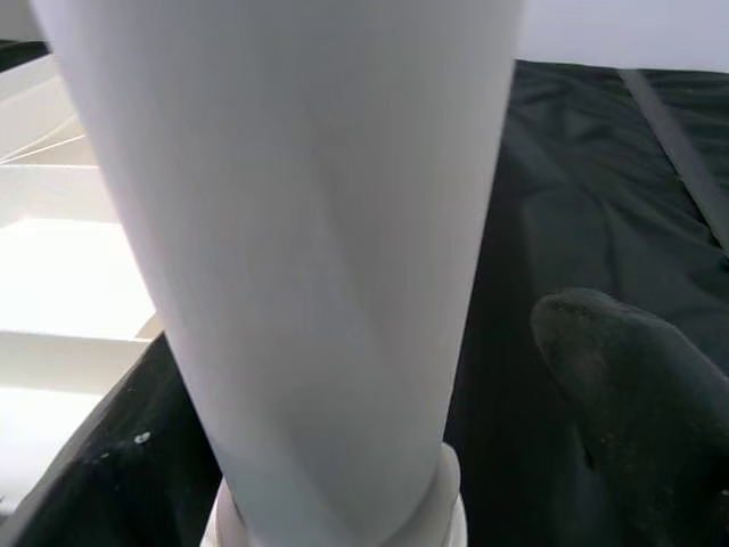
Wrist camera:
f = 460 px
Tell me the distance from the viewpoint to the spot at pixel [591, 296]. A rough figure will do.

9 cm

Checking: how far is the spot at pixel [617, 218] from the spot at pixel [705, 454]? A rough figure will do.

27 cm

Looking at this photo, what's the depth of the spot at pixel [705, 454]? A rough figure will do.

6 cm

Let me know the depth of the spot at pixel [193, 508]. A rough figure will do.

6 cm

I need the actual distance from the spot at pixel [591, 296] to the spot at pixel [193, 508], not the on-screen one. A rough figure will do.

7 cm

